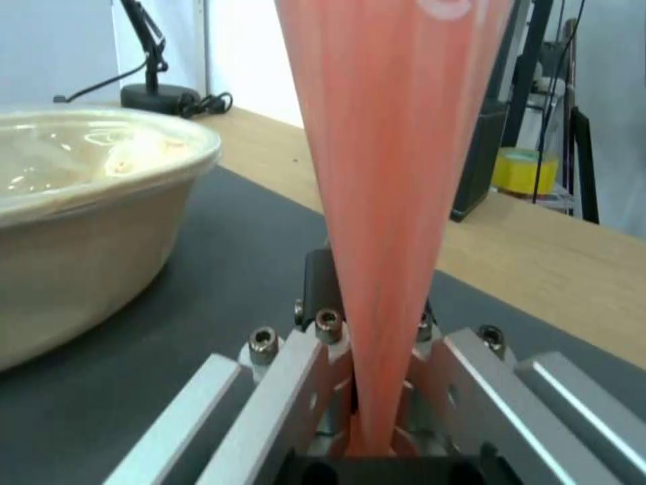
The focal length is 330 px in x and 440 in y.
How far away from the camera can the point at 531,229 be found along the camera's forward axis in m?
0.402

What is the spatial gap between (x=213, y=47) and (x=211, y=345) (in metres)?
0.746

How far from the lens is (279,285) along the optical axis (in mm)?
255

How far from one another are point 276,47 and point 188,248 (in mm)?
502

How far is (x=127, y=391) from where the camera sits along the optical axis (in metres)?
0.172

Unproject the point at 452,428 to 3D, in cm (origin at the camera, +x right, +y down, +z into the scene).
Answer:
(3.2, 3.5, 8.0)

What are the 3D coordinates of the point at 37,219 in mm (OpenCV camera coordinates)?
(-102, -6, 115)

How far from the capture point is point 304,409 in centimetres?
7.5

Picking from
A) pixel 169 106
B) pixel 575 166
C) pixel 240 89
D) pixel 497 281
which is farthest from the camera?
pixel 575 166

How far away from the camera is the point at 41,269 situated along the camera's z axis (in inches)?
5.02

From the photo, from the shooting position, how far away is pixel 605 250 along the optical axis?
37.4cm

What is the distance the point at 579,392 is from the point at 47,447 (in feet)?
0.657

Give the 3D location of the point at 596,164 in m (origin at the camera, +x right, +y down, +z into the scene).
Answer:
(1.689, -0.360, 1.997)

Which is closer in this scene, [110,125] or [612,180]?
[110,125]

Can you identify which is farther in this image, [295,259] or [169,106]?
[169,106]

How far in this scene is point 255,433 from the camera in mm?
61

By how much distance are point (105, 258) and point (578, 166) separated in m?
2.359

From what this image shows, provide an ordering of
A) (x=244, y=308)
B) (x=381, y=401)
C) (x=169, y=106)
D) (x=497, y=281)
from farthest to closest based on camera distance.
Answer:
(x=169, y=106) > (x=497, y=281) > (x=244, y=308) > (x=381, y=401)

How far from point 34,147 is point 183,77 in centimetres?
69.8

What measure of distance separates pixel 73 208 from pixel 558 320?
0.325 m

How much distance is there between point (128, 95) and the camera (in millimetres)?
618

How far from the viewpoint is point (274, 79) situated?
696mm
